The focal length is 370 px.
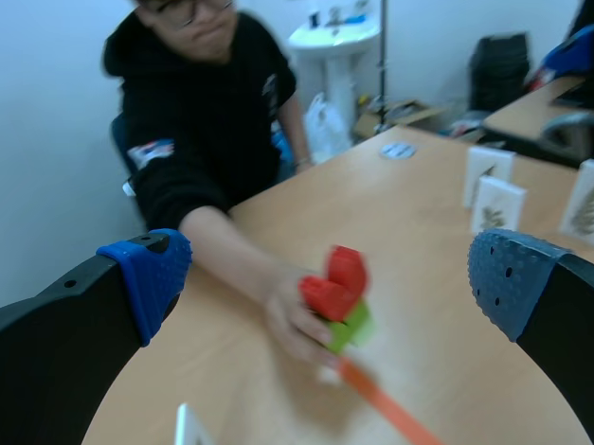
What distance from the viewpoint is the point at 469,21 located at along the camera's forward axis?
2240mm

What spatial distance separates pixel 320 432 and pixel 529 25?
262.2 cm

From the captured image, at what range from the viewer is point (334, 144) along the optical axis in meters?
2.091

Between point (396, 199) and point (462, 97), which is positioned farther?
point (462, 97)

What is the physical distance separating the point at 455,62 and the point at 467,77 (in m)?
0.136

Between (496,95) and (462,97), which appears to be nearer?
(496,95)

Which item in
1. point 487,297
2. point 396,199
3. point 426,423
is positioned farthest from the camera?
point 396,199

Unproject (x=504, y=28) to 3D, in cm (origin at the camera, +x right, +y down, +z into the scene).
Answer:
(124.5, -116.4, 221.9)

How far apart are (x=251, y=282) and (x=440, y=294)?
24.3cm

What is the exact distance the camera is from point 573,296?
0.249 feet

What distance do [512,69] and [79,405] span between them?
97.60 inches

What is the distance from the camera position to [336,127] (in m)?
2.043

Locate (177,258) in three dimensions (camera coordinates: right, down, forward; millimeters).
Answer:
(-34, 10, 106)

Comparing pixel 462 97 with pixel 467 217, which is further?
pixel 462 97

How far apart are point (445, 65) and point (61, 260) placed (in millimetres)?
2408

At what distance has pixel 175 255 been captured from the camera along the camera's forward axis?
0.104m

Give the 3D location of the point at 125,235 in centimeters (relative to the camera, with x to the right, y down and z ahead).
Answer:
(-49.4, 3.7, 107.4)

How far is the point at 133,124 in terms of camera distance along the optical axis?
0.627 metres

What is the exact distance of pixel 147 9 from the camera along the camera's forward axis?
50.4 centimetres

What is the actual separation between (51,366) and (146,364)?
1.413 feet

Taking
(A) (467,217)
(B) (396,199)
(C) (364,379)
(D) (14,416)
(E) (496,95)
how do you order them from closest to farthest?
1. (D) (14,416)
2. (C) (364,379)
3. (A) (467,217)
4. (B) (396,199)
5. (E) (496,95)

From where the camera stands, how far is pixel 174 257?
0.104 metres

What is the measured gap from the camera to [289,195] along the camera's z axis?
73.0 cm
